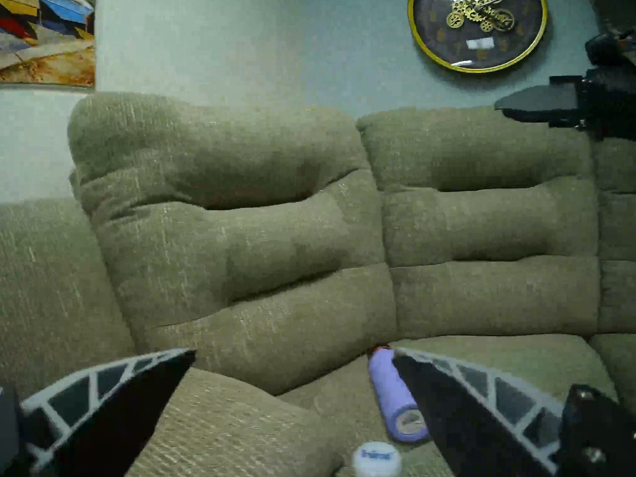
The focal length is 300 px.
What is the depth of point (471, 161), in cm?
80.2
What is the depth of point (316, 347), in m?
0.65
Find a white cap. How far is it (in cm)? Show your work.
Pixel: (377, 460)
Opposite edges: (353, 466), (401, 466)
Span in pixels = 401 - 353 = 48 px
True span: about 3.4 cm
Distance = focal length * true span / span in pixels = 300 * 3.4 / 48 = 21.2 cm
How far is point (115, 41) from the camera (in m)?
0.80
